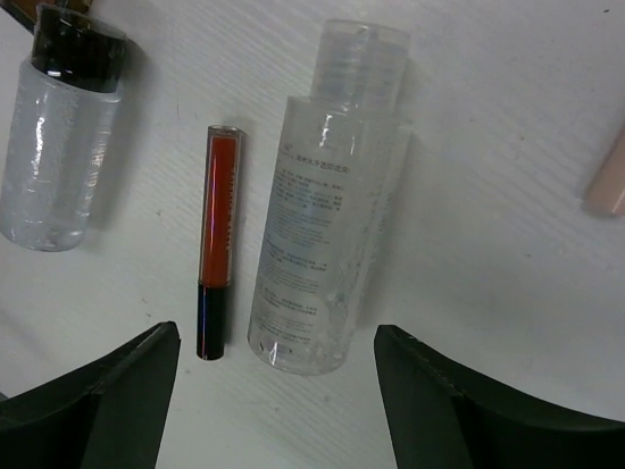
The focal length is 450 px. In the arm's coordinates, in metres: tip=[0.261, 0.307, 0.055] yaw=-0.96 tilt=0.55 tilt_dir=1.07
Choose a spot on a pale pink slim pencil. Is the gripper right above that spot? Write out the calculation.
Pale pink slim pencil: at (615, 187)
Where the gripper would land: (282, 320)
Error right in the picture ≈ 0.103 m
Error up in the picture ≈ 0.045 m
Picture right, in the arm's axes = (cos(yaw), sin(yaw)) = (cos(-0.96), sin(-0.96)) = (0.574, -0.819)
Picture up, in the arm's axes = (-sin(yaw), cos(yaw)) = (0.819, 0.574)
Move = error right · picture right + error up · picture up = 0.103 · (0.574, -0.819) + 0.045 · (0.819, 0.574) = (0.096, -0.059) m
Goal = tip + move = (0.261, 0.307) + (0.096, -0.059) = (0.357, 0.248) m
Distance to move = √(0.096² + (-0.059)²) = 0.113 m
Lined up (within 0.02 m)? 0.113 ≥ 0.02, so no
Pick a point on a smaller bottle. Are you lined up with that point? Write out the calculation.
Smaller bottle: at (69, 90)
Where the gripper would land: (282, 320)
Error right in the picture ≈ -0.078 m
Error up in the picture ≈ 0.077 m
Picture right, in the arm's axes = (cos(yaw), sin(yaw)) = (cos(-0.96), sin(-0.96)) = (0.574, -0.819)
Picture up, in the arm's axes = (-sin(yaw), cos(yaw)) = (0.819, 0.574)
Move = error right · picture right + error up · picture up = -0.078 · (0.574, -0.819) + 0.077 · (0.819, 0.574) = (0.018, 0.108) m
Goal = tip + move = (0.261, 0.307) + (0.018, 0.108) = (0.279, 0.415) m
Distance to move = √(0.018² + 0.108²) = 0.109 m
Lined up (within 0.02 m)? 0.109 ≥ 0.02, so no
